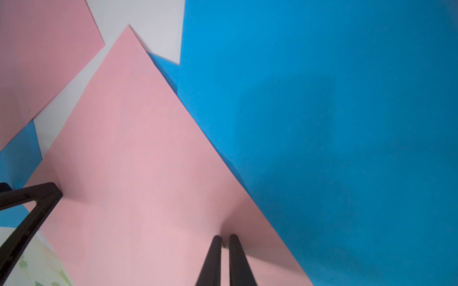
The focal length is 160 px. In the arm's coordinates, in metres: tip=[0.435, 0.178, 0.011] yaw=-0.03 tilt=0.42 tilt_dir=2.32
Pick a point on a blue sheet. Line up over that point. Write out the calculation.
Blue sheet: at (322, 124)
Going straight down, the gripper lands at: (232, 225)
Offset right in the picture ≈ 0.047 m
Offset up in the picture ≈ 0.064 m
Picture right, in the arm's axes = (cos(yaw), sin(yaw)) = (cos(-0.03), sin(-0.03)) = (1.000, -0.030)
Picture up, in the arm's axes = (-sin(yaw), cos(yaw)) = (0.030, 1.000)
Move = offset right · picture right + offset up · picture up = 0.047 · (1.000, -0.030) + 0.064 · (0.030, 1.000) = (0.049, 0.063) m
Goal = tip + move = (0.435, 0.178) + (0.049, 0.063) = (0.484, 0.241) m
Distance to move = √(0.049² + 0.063²) = 0.080 m
Already lined up (within 0.02 m)? 0.080 ≥ 0.02, so no
